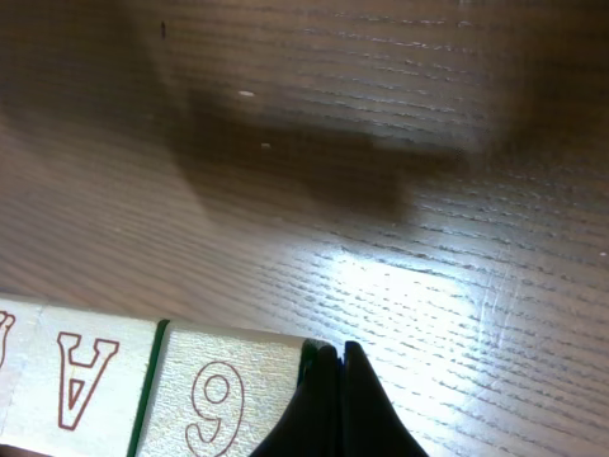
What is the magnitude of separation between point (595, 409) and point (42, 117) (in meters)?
0.234

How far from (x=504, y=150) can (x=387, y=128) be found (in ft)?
0.108

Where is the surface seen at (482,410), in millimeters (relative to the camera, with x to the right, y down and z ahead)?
(61, 63, 138)

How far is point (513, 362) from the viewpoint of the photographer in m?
0.127

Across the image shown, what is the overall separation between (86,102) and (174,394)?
133 millimetres

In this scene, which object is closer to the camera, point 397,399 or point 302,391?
point 302,391

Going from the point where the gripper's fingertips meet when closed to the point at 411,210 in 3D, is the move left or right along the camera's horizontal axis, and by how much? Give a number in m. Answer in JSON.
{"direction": "right", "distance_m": 0.027}

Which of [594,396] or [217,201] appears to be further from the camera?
[217,201]

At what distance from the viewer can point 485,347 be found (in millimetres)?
130

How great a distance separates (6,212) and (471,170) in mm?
224

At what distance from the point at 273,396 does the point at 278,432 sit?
1.9 cm

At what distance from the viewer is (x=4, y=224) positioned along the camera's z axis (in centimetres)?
22.2

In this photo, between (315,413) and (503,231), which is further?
(503,231)

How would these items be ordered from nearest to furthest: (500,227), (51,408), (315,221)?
(51,408) → (500,227) → (315,221)

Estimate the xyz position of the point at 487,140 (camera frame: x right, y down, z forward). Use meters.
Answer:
(0.050, -0.024, 0.109)

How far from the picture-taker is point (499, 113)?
10.5 centimetres

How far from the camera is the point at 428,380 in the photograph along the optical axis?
0.143 meters

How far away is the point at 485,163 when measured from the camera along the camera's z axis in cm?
11.1

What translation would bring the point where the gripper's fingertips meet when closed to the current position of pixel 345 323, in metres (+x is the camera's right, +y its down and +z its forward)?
(0.010, 0.000, 0.055)

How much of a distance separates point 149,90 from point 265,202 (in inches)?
2.34

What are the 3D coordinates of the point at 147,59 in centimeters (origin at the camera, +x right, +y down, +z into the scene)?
(-5.5, -6.0, 14.8)

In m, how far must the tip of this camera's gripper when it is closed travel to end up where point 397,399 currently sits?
0.070

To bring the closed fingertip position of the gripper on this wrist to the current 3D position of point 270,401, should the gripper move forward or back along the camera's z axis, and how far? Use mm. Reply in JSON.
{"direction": "back", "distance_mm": 17}

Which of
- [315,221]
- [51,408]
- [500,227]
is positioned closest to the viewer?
[51,408]

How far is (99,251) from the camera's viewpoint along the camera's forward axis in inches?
7.72

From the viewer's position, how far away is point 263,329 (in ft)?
0.553

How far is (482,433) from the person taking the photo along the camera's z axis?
14.1 cm
